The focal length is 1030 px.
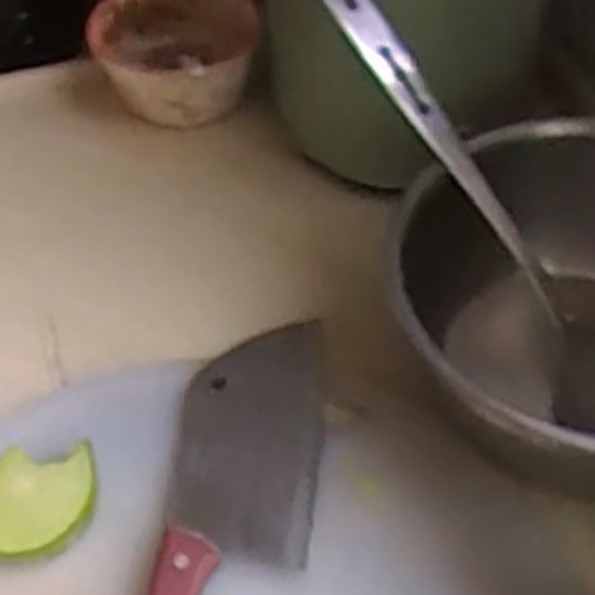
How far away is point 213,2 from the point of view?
0.767 m

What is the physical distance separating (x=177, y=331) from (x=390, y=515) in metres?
0.175

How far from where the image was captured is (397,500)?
0.547 metres

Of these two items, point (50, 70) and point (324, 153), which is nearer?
point (324, 153)

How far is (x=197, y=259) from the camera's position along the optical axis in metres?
0.668

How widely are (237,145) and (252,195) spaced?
1.88 inches

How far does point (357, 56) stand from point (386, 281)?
12.9 cm

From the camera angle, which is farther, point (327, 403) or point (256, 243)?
point (256, 243)

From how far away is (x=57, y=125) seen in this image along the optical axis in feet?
2.532

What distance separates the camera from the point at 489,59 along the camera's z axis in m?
0.692

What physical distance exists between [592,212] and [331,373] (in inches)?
7.07

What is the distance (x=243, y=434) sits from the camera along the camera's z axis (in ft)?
1.882

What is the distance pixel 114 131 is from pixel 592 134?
347 millimetres

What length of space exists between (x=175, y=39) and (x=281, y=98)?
0.374 ft

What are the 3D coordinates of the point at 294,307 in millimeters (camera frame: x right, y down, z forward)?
(-2, 6, 621)

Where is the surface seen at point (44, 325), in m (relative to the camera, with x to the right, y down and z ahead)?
(-0.159, 0.018, 0.644)

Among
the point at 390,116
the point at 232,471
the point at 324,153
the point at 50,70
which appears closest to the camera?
the point at 232,471

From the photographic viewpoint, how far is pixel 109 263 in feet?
2.207

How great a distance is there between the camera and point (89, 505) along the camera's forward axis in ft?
1.729

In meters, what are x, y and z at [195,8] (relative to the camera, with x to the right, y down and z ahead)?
(-0.076, -0.214, 0.767)

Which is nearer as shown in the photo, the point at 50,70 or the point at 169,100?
the point at 169,100

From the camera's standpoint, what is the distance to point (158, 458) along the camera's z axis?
1.827ft

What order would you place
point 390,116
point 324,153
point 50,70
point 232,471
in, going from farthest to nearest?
point 50,70, point 324,153, point 390,116, point 232,471
